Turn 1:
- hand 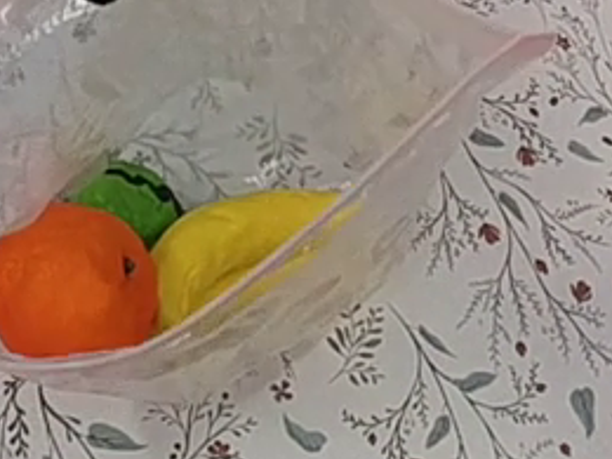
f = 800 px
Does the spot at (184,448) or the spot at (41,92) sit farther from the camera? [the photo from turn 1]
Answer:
The spot at (184,448).
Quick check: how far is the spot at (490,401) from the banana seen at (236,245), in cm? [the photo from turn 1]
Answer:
19.4 cm.
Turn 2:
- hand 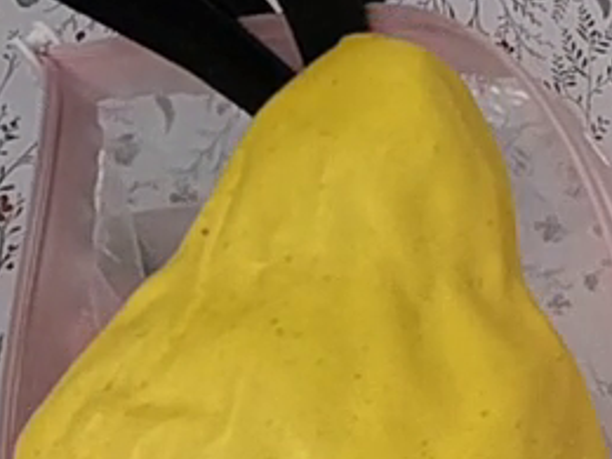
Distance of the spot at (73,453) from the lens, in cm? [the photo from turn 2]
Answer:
8.0 cm.
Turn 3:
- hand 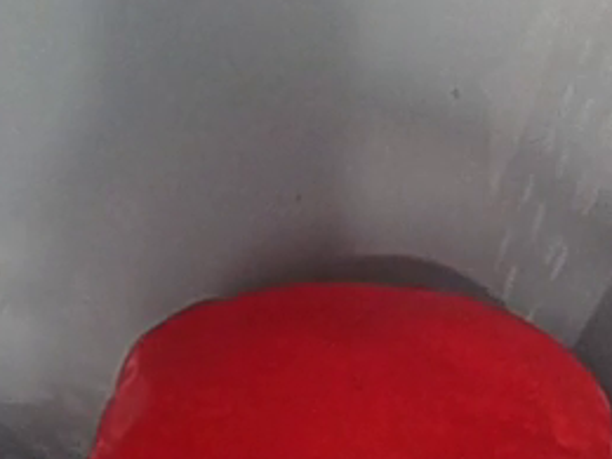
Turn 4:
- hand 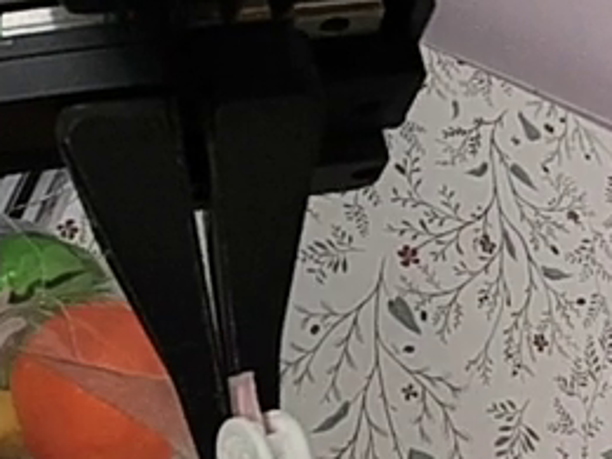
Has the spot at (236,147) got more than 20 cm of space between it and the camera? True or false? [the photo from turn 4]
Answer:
False.
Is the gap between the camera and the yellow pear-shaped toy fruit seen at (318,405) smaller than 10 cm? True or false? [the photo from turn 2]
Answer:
True.
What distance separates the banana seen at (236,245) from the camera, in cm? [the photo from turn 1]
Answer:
37.7 cm.
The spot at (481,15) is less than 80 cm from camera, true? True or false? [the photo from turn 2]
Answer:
True.
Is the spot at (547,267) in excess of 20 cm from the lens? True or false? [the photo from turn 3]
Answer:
False.
